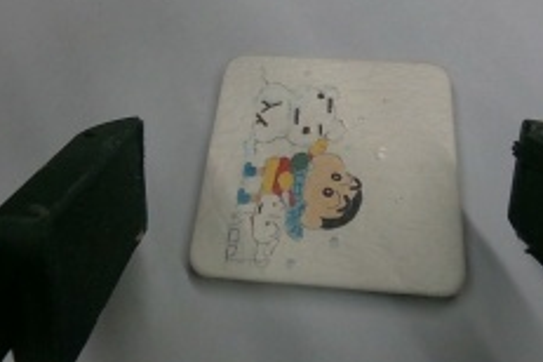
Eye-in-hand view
Relative to the camera, the small square white card at pixel column 330, row 203 sits at a depth of 0.115 meters.
Width-wise, the small square white card at pixel column 330, row 203 comes in at 0.058 meters.
